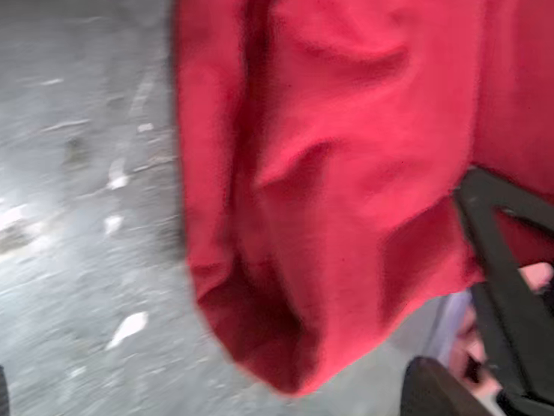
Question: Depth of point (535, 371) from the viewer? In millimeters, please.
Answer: 199 millimeters

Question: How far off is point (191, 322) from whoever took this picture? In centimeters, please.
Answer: 18.7 centimeters

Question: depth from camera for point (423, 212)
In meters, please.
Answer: 0.190 meters

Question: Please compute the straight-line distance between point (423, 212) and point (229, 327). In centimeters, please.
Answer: 7.7 centimeters

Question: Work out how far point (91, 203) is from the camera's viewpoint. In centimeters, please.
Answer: 12.7 centimeters

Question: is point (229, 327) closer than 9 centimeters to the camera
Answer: no

